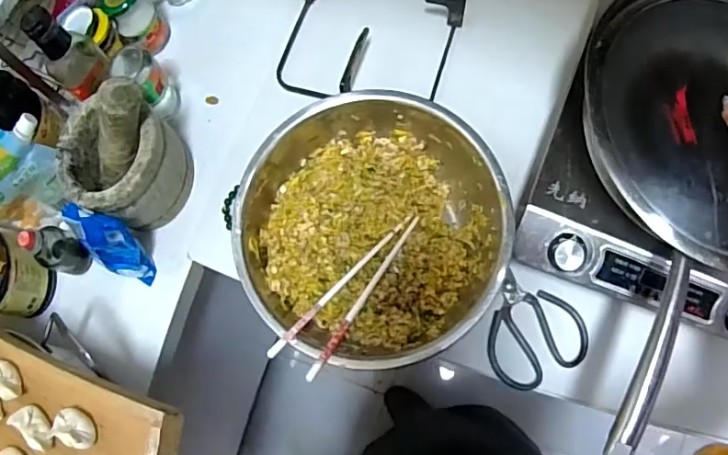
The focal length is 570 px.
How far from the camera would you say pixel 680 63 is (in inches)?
22.14

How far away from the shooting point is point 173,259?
0.685 meters

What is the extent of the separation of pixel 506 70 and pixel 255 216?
0.355m

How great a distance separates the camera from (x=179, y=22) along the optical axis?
770mm

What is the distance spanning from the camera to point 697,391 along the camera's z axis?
545 mm

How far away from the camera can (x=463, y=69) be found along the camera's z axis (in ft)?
2.246

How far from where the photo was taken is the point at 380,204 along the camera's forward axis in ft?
2.094

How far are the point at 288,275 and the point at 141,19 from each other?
1.306 feet

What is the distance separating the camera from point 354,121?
2.112ft

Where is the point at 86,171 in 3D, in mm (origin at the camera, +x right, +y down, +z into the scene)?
(-346, -63, 633)

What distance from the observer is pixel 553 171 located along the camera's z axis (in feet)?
1.861

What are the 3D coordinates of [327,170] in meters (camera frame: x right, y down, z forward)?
(-0.041, -0.062, 0.626)

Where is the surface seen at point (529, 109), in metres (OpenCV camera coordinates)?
(0.201, -0.146, 0.663)

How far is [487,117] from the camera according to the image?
66.1 centimetres
